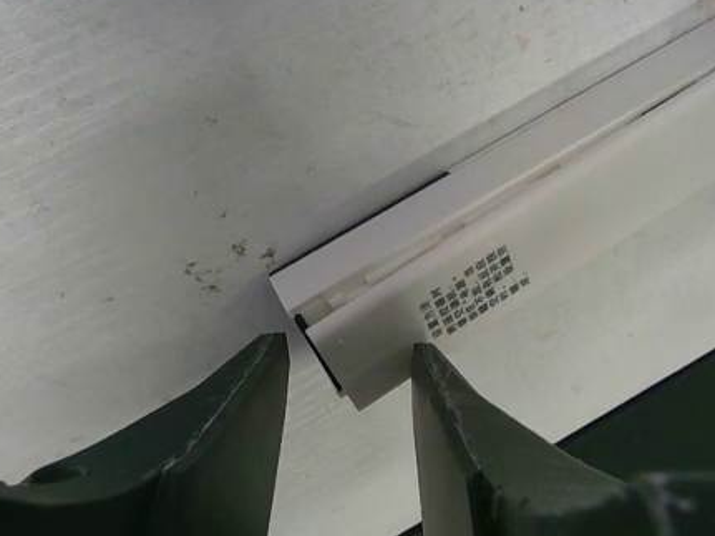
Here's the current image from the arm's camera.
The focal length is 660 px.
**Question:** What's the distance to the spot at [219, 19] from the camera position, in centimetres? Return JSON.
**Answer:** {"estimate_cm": 13.2}

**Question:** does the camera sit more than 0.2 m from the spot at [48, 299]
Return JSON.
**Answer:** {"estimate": false}

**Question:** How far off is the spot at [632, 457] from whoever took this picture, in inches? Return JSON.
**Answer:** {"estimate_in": 9.4}

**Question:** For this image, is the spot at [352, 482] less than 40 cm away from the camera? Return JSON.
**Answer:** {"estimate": true}

